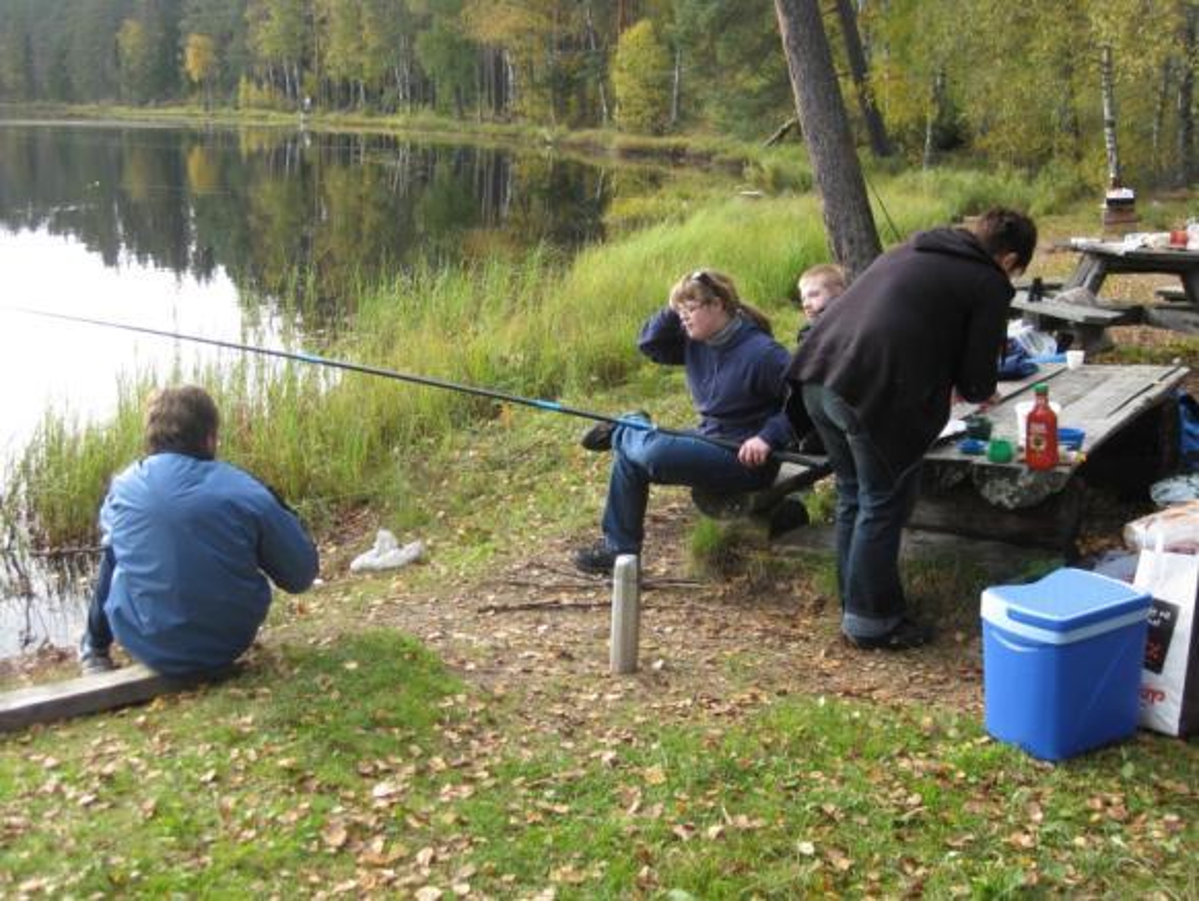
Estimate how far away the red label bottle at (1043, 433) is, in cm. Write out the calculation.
Edges: (1040, 385), (1042, 471)
Actual size ≈ 29.7 cm
Apparent size = √((1042 - 1040)² + (471 - 385)²) = 86 px
Focal length ≈ 1300 px
Depth = focal length · actual size / apparent size = 1300 · 29.7 / 86 = 449.0 cm
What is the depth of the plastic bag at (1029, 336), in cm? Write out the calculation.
Edges: (1011, 321), (1053, 355)
Actual size ≈ 29.8 cm
Apparent size = √((1053 - 1011)² + (355 - 321)²) = 54 px
Depth = focal length · actual size / apparent size = 1300 · 29.8 / 54 = 717.4 cm
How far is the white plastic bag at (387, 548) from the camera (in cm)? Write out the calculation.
Edges: (353, 558), (423, 555)
Actual size ≈ 36.7 cm
Apparent size = √((423 - 353)² + (558 - 555)²) = 70 px
Depth = focal length · actual size / apparent size = 1300 · 36.7 / 70 = 681.6 cm
